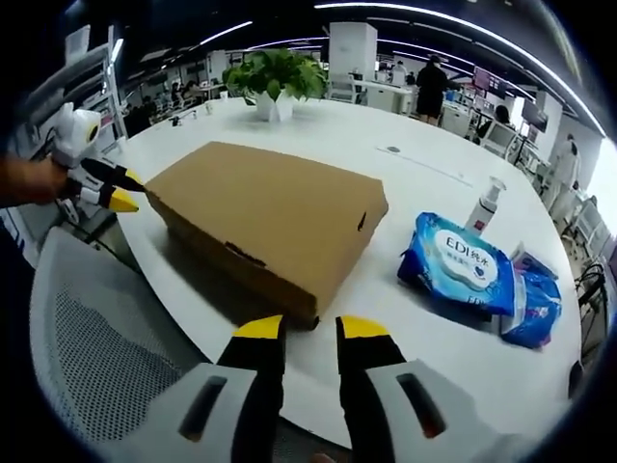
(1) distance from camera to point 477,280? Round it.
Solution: 17 centimetres
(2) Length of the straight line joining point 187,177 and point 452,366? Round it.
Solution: 39 centimetres
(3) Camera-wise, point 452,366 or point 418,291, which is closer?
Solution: point 452,366
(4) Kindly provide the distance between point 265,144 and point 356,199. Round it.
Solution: 43 centimetres
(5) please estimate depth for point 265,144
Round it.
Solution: 52 centimetres
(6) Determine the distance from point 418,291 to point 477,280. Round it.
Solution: 8 centimetres
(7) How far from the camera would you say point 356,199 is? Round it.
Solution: 18 centimetres
